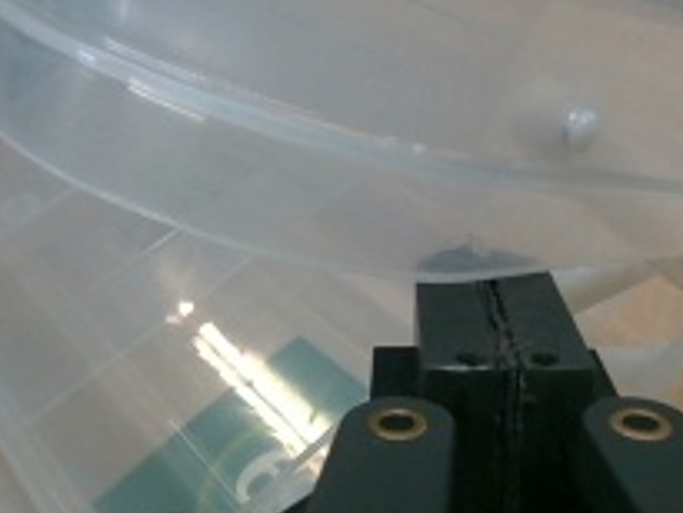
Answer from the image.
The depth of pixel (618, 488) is 6 cm.
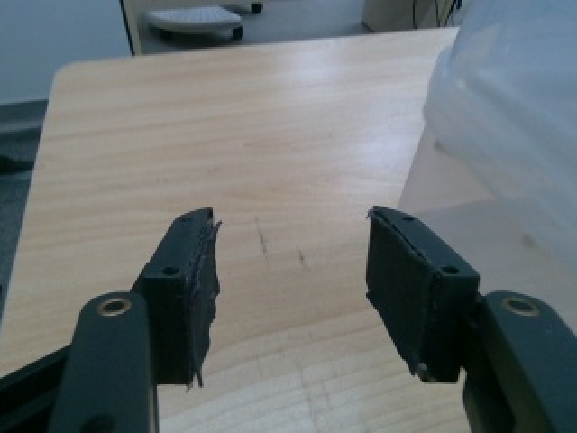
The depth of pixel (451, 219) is 20 cm.
